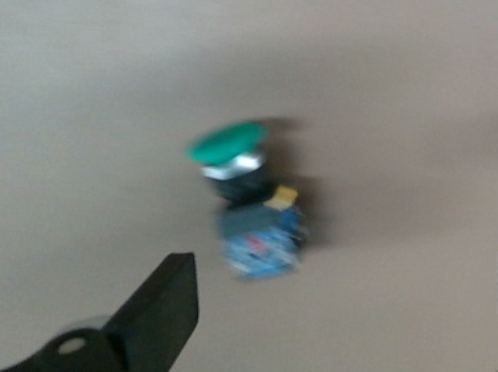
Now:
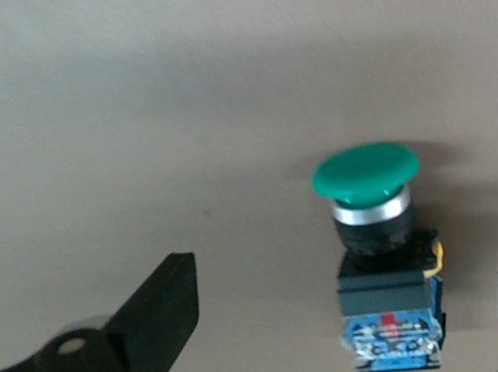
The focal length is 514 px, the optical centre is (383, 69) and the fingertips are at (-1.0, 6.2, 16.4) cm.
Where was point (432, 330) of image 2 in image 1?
[288, 246]
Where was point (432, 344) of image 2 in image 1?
[291, 257]
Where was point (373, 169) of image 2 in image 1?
[228, 139]
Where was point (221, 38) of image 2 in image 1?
[126, 63]
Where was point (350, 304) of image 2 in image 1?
[227, 233]
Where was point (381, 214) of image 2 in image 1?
[241, 170]
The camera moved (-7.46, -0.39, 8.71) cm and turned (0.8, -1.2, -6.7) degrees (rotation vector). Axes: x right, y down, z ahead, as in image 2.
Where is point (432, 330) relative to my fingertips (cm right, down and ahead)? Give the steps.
Match in image 1: (288, 246)
Lens distortion: small
Without the rotation = (288, 246) rotated by (-0.8, 1.2, 6.7) degrees = (278, 242)
Disparity in x = 278 - 432 = -154 px
Pixels from centre = 278 - 383 = -105 px
Depth = (focal length * move right - pixels from centre * move ahead) / disparity = (514 * (-7.46) - (-105) * 8.71) / (-154) = (-3834.44 - (-914.55)) / (-154) = -2919.89 / (-154) = 19.0 cm
Right of the camera ~ 1.8 cm
Down from the camera ~ 9.8 cm
From the fingertips = (right, down, depth) - fingertips = (1.8, 9.8, 19.0) - (-1.0, 6.2, 16.4) = (2.8, 3.6, 2.6) cm
Between the fingers? no
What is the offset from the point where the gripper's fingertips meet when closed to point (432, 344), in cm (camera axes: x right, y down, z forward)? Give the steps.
Match in image 1: (291, 257)
Lens distortion: small
Without the rotation = (291, 257) rotated by (-0.8, 1.2, 6.7) degrees = (280, 253)
Disparity in x = 280 - 432 = -152 px
Pixels from centre = 280 - 383 = -103 px
Depth = (focal length * move right - pixels from centre * move ahead) / disparity = (514 * (-7.46) - (-103) * 8.71) / (-152) = (-3834.44 - (-897.13)) / (-152) = -2937.31 / (-152) = 19.3 cm
Right of the camera ~ 1.9 cm
Down from the camera ~ 10.5 cm
From the fingertips = (right, down, depth) - fingertips = (1.9, 10.5, 19.3) - (-1.0, 6.2, 16.4) = (2.9, 4.3, 2.9) cm
Between the fingers? no
